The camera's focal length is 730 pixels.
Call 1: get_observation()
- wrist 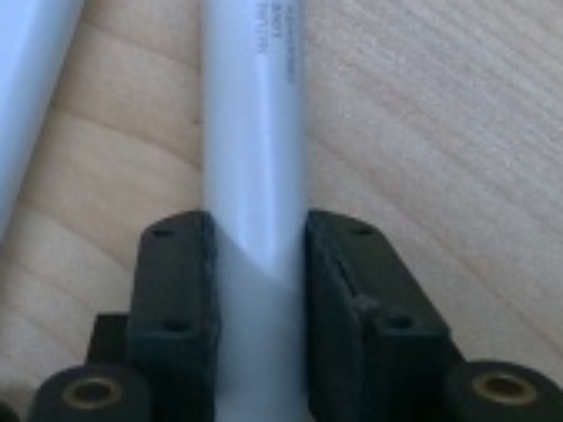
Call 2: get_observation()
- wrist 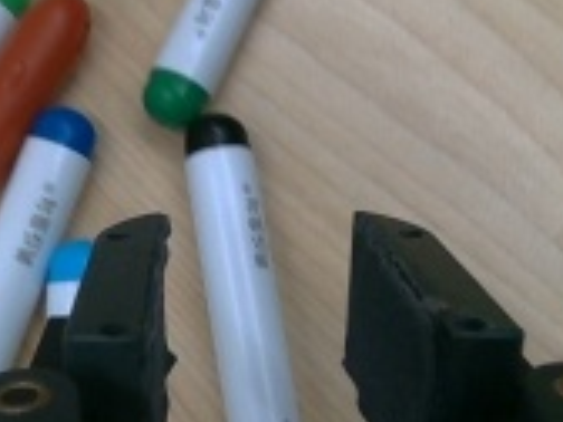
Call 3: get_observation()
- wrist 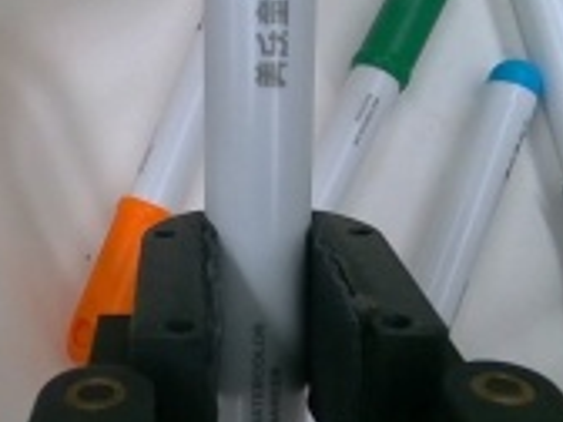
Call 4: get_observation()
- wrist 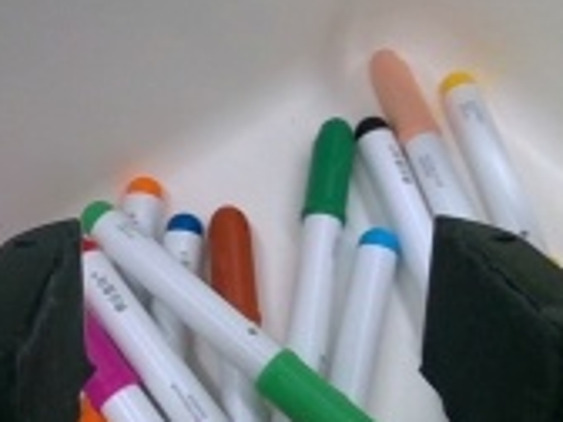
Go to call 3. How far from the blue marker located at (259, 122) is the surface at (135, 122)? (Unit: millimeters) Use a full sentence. The straight-line distance between the surface at (135, 122) and the blue marker located at (259, 122) is 126 mm.
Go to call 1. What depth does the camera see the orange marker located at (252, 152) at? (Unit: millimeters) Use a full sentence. The camera's distance to the orange marker located at (252, 152) comes out to 85 mm.
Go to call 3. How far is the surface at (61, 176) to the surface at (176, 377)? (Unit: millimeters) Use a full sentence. The straight-line distance between the surface at (61, 176) and the surface at (176, 377) is 148 mm.
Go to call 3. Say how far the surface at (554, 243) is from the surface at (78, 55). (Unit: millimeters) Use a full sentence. The surface at (554, 243) and the surface at (78, 55) sit about 149 mm from each other.
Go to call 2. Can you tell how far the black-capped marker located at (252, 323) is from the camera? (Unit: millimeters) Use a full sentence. The camera depth at the black-capped marker located at (252, 323) is 146 mm.
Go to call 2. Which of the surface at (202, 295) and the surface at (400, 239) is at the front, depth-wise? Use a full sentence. Out of the surface at (202, 295) and the surface at (400, 239), closest to the camera is the surface at (400, 239).
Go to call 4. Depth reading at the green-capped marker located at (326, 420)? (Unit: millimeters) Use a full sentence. Looking through the camera, the green-capped marker located at (326, 420) is about 235 mm away.
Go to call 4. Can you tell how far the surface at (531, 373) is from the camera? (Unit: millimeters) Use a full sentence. The distance between the lens and the surface at (531, 373) is 81 mm.
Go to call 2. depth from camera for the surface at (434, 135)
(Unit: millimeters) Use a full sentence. The surface at (434, 135) has a depth from the camera of 171 mm.
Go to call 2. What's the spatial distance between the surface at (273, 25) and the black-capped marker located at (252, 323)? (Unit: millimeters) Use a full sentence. Measured point to point, the surface at (273, 25) and the black-capped marker located at (252, 323) are 73 mm apart.
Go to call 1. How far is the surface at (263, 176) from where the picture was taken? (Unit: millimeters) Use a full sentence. Along the camera's viewing axis, the surface at (263, 176) is 85 mm out.
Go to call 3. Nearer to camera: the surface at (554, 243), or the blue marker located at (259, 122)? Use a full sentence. Of the surface at (554, 243) and the blue marker located at (259, 122), nearest the camera position is the blue marker located at (259, 122).
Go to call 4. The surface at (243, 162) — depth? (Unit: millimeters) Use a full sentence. The surface at (243, 162) sits 297 mm from the camera.
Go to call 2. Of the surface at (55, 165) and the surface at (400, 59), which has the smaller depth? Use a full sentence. Of the surface at (55, 165) and the surface at (400, 59), the shallower in depth is the surface at (55, 165).
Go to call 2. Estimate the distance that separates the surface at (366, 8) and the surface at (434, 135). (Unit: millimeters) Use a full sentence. The direct distance between the surface at (366, 8) and the surface at (434, 135) works out to 35 mm.
